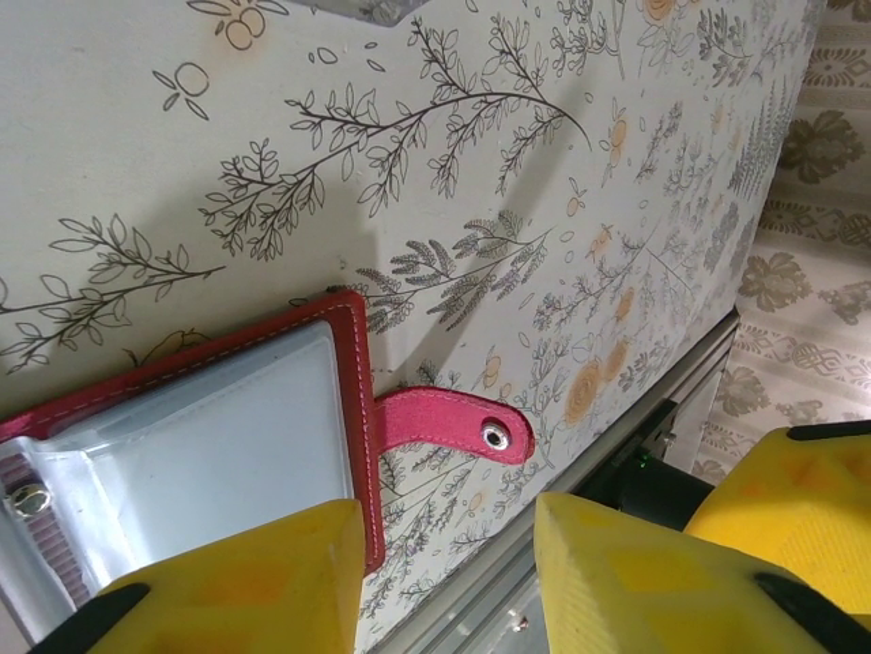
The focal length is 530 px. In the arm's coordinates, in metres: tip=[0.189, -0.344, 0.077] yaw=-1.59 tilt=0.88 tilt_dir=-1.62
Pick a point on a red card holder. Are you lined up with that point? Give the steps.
Red card holder: at (449, 418)
Spot straight below the gripper: (276, 411)
Offset right in the image ≈ 0.053 m
Offset up in the image ≈ -0.030 m
Image right, in the arm's axes = (cos(yaw), sin(yaw)) = (cos(-1.59), sin(-1.59)) = (-0.019, -1.000)
Image up, in the arm's axes = (-sin(yaw), cos(yaw)) = (1.000, -0.019)
Move = offset right * image right + offset up * image up = 0.053 * (-0.019, -1.000) + (-0.030) * (1.000, -0.019) = (-0.031, -0.052) m
Goal = tip + move = (0.189, -0.344) + (-0.031, -0.052) = (0.158, -0.396) m
Length of the move = sqrt((-0.031)^2 + (-0.052)^2) = 0.061 m
Lined up (within 0.02 m)? 0.061 >= 0.02, so no
